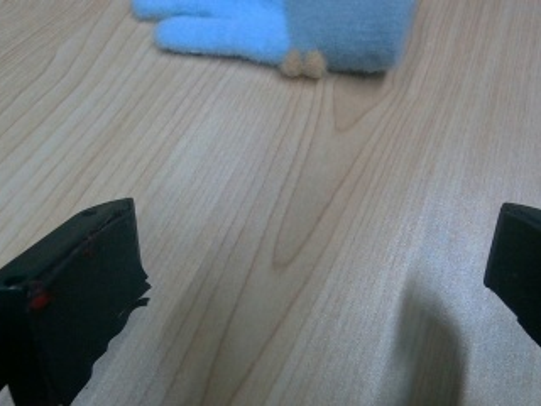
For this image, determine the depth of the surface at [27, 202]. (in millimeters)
128 mm.
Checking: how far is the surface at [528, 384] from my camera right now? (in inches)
3.8 in.
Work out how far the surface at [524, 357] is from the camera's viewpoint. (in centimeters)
9.9 cm.
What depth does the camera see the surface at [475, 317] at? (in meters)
0.105 m.
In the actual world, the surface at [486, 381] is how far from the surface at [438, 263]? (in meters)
0.034 m.
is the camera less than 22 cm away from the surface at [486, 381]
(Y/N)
Y.
